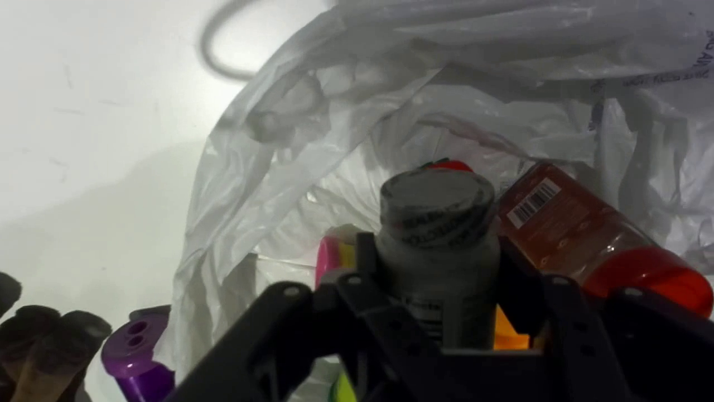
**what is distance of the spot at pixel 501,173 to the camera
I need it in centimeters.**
about 23.5 centimeters

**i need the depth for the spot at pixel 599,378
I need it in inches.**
about 3.1 inches

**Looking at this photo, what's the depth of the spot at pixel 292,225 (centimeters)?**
about 24.9 centimeters

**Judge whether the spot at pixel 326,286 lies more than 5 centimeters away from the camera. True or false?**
true

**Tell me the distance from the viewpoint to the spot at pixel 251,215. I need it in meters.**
about 0.199 meters

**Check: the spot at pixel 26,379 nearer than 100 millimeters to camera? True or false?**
false

